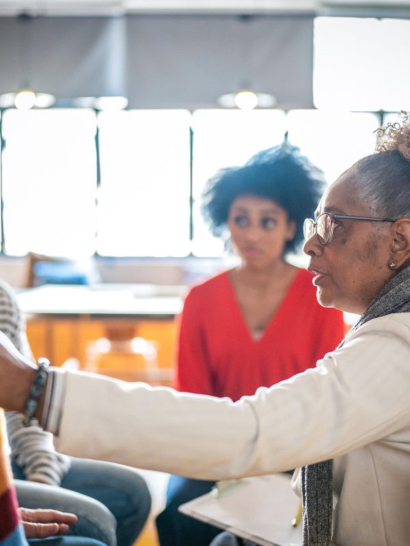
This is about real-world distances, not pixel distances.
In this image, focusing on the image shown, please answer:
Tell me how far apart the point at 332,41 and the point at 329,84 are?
18.6 inches

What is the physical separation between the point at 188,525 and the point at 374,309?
93 cm

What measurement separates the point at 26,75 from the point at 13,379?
6785mm

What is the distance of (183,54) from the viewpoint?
6715mm

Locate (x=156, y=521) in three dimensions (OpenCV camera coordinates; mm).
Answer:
(-136, 691, 1619)

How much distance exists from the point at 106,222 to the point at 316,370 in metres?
6.61

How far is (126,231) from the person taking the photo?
730cm

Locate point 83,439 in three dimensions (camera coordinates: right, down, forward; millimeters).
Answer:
(-151, 208, 725)

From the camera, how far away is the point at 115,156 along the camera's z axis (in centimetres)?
714

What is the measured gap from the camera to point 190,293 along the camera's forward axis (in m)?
2.03

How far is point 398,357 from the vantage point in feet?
2.77

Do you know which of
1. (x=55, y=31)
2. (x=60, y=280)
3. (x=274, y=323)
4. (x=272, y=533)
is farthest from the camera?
(x=55, y=31)

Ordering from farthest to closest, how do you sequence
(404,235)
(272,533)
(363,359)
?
(272,533) > (404,235) > (363,359)

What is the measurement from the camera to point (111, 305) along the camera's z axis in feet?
12.9

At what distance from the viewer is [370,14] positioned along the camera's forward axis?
21.0ft

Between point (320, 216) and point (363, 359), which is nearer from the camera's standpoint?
point (363, 359)

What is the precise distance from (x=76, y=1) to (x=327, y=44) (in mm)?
2835

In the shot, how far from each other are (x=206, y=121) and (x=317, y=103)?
1.34 metres

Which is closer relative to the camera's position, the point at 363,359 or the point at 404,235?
the point at 363,359

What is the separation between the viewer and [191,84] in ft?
22.3

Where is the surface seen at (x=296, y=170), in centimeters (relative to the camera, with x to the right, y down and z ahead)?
(35, -39, 221)

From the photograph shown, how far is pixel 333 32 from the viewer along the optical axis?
256 inches

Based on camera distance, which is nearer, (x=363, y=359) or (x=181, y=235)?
(x=363, y=359)
